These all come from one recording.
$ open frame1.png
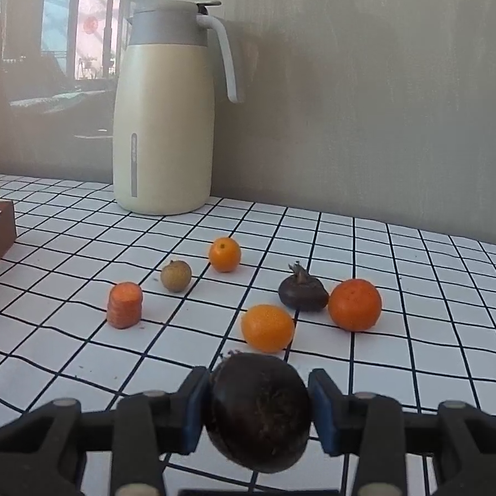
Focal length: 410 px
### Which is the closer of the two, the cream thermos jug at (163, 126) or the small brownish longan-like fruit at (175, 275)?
the small brownish longan-like fruit

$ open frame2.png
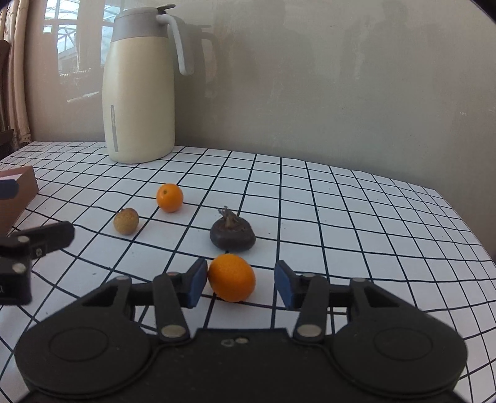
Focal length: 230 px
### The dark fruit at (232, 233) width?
4.1 centimeters

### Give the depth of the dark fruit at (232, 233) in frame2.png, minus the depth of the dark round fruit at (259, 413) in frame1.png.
9.1 centimeters

